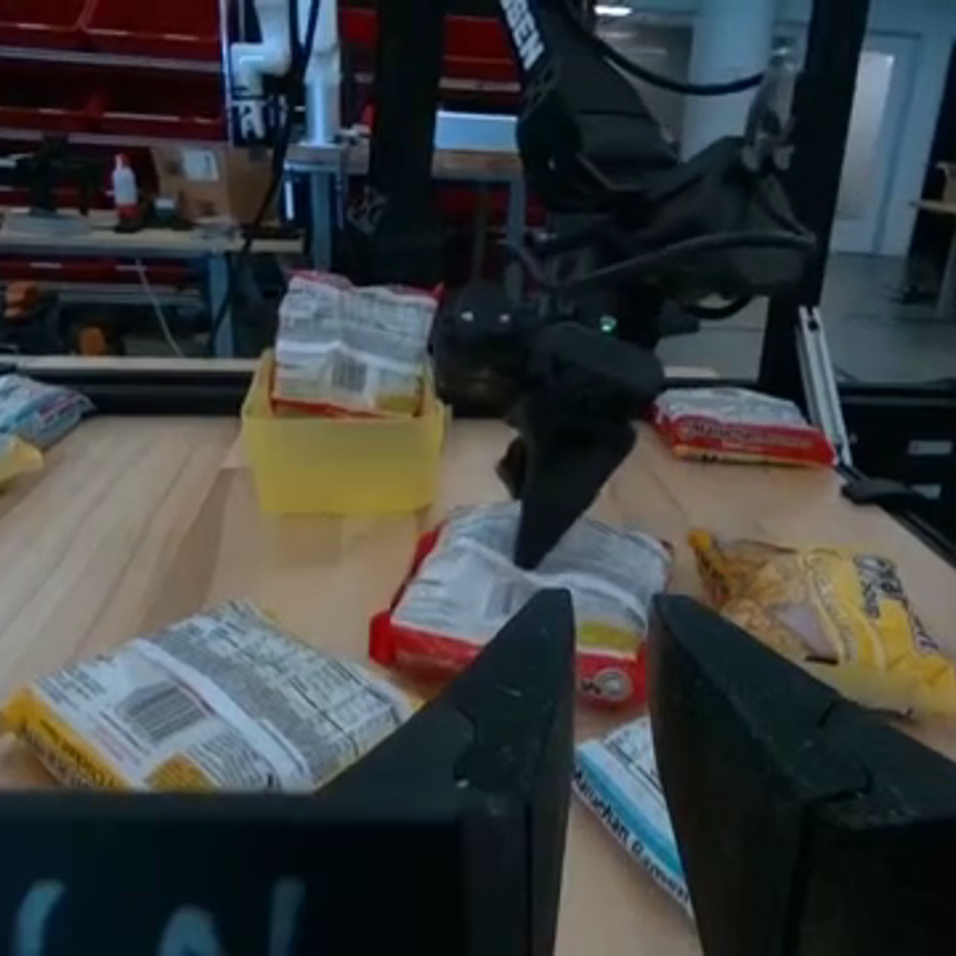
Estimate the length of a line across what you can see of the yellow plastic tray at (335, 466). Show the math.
Actual size ≈ 12.2 cm
Edge pixels: (243, 430), (439, 450)
Apparent size = √((439 - 243)² + (450 - 430)²) = 197 px
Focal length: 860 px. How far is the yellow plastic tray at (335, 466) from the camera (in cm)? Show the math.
Distance from the camera = focal length · actual size / apparent size = 860 · 12.2 / 197 = 53.3 cm
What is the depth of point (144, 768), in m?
0.291
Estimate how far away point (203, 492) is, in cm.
57.9
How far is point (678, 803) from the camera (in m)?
0.091
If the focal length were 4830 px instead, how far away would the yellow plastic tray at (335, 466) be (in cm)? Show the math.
Distance from the camera = focal length · actual size / apparent size = 4830 · 12.2 / 197 = 299.1 cm
